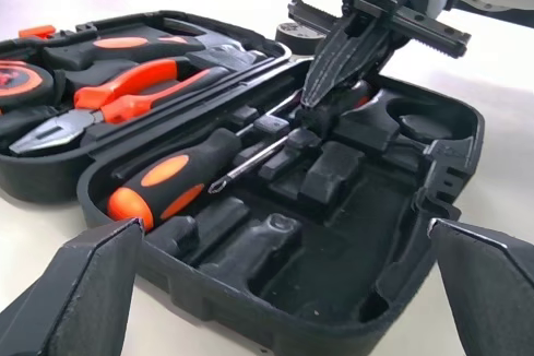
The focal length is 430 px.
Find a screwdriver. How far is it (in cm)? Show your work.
Location: (169, 185)
Opposite edges: (171, 154), (198, 195)
Span in the image = √((198 − 171)² + (195 − 154)²) = 49 px
Physical span ≈ 2.3 cm
Depth = focal length × physical span / span in the image = 430 × 2.3 / 49 = 20.2 cm
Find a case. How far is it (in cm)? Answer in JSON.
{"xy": [308, 256], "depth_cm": 19.8}
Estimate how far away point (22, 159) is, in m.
0.191
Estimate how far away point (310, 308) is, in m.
0.171
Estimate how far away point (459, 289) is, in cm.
9.1
